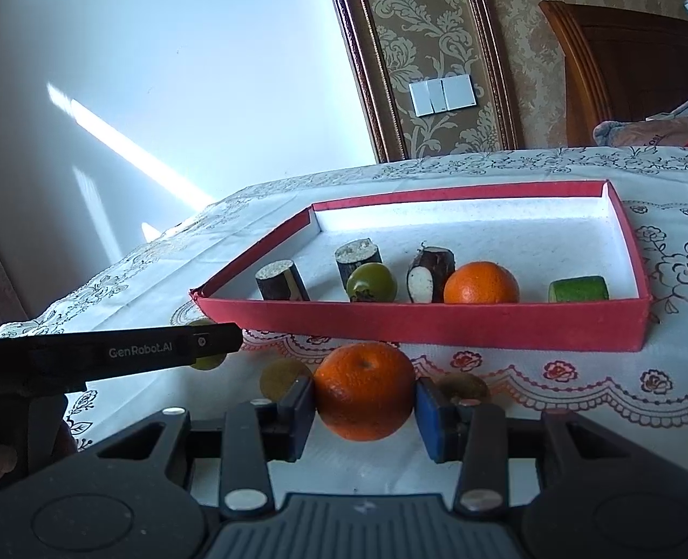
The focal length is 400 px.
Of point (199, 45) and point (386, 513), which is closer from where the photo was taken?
point (386, 513)

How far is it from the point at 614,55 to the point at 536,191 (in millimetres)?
1083

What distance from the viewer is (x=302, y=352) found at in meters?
0.266

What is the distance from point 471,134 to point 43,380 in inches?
42.54

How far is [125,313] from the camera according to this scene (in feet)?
1.401

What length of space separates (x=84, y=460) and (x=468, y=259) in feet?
0.960

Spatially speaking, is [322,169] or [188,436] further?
[322,169]

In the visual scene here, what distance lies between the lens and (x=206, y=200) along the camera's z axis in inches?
40.78

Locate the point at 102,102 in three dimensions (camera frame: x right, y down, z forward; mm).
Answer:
(-661, -482, 875)

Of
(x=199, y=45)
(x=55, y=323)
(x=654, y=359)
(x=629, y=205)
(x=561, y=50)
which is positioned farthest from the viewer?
(x=561, y=50)

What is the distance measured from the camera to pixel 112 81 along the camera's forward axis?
0.859 m

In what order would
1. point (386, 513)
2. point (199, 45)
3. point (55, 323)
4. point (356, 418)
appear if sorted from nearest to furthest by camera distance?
point (386, 513), point (356, 418), point (55, 323), point (199, 45)

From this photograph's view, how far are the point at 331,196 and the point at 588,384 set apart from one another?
1.615 feet

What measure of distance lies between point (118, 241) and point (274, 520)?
3.858ft

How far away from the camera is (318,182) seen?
745 mm

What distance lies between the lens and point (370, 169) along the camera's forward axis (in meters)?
0.726

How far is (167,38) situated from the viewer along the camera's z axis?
0.847m

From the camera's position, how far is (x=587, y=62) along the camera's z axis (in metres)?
0.894

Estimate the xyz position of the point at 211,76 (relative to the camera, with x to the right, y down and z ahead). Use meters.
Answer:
(-0.347, -0.522, 0.906)

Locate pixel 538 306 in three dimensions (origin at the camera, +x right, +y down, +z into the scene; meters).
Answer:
(0.095, 0.013, 0.181)

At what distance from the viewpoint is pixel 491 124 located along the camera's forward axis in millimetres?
997

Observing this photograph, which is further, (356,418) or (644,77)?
(644,77)

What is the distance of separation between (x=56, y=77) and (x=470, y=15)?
116.1cm
